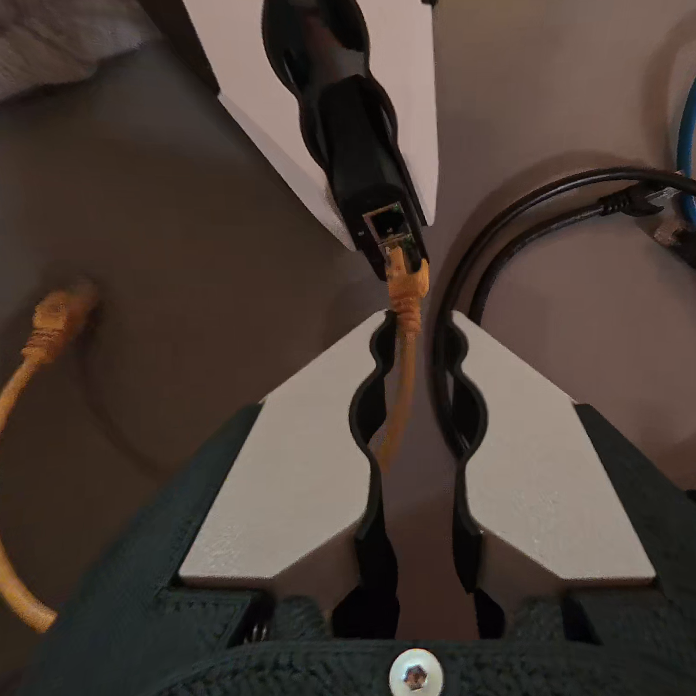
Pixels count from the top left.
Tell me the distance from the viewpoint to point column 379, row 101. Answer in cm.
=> About 15.7cm
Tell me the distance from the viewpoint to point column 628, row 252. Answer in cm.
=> About 19.8cm
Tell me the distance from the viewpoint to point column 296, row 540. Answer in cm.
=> About 7.1cm
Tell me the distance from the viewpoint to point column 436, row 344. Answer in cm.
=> About 19.5cm
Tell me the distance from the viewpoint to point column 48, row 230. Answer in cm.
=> About 23.1cm
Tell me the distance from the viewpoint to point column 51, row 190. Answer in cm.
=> About 23.6cm
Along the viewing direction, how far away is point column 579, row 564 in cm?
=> About 6.0cm
